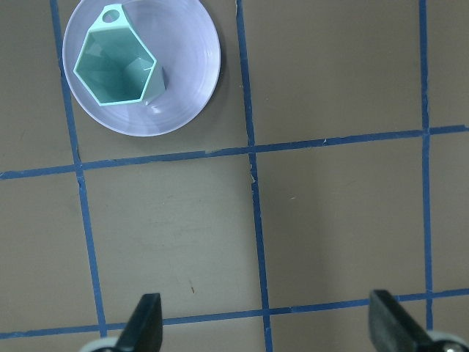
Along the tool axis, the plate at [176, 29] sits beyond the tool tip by 31.5 centimeters.
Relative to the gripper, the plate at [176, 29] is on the left.
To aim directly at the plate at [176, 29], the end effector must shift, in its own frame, up.
